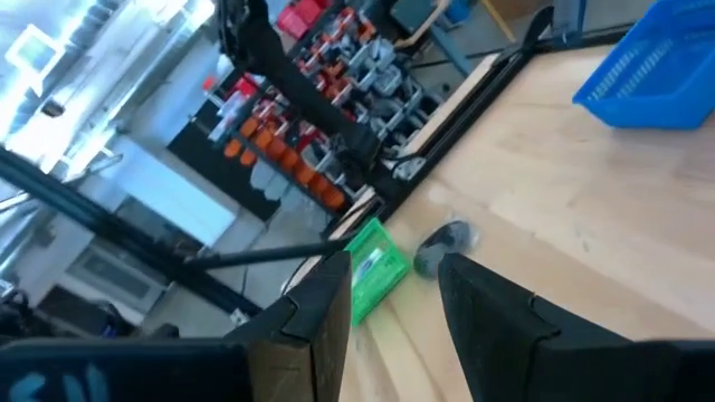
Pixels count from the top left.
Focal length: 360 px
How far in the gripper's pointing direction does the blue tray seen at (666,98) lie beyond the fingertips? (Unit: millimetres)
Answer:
approximately 231 mm
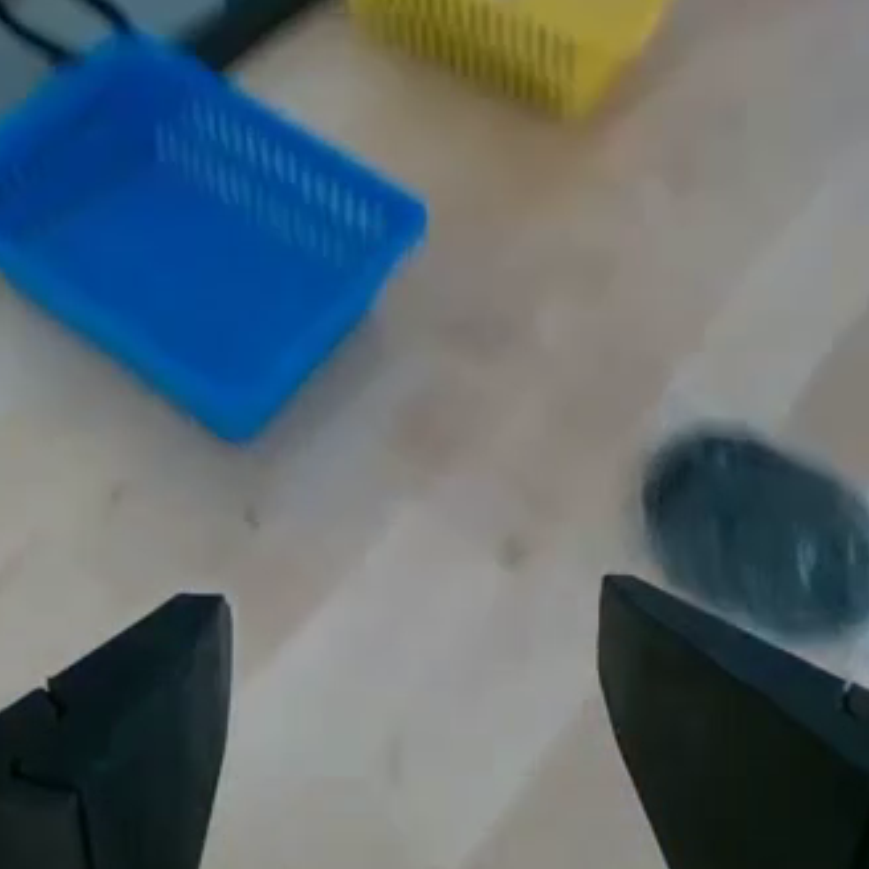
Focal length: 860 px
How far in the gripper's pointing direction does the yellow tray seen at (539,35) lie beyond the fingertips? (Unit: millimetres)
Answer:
approximately 321 mm
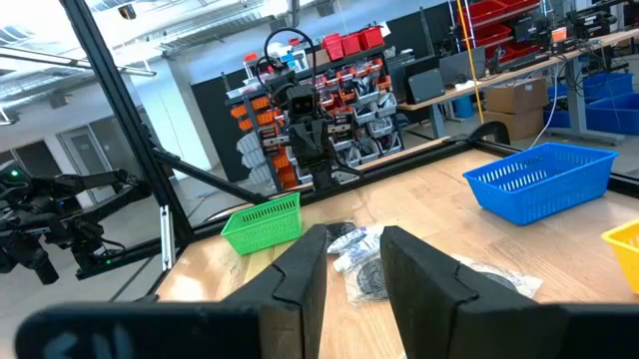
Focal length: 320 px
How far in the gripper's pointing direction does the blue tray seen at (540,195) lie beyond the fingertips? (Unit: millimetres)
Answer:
approximately 271 mm
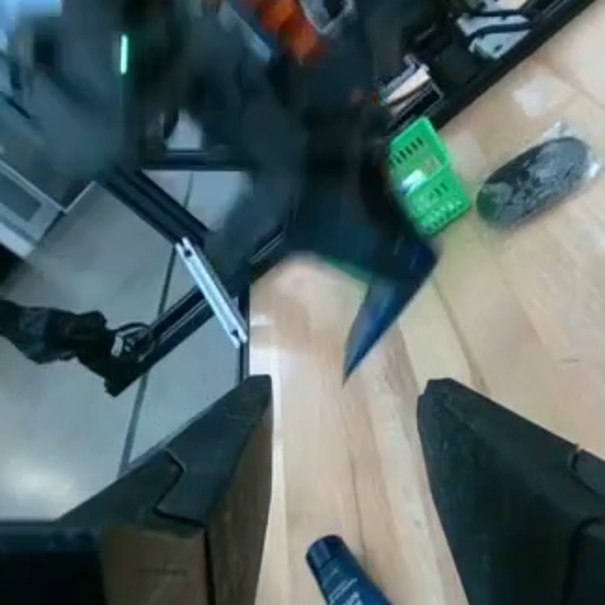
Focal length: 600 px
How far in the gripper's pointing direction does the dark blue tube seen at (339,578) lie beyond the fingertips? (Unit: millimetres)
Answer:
approximately 188 mm
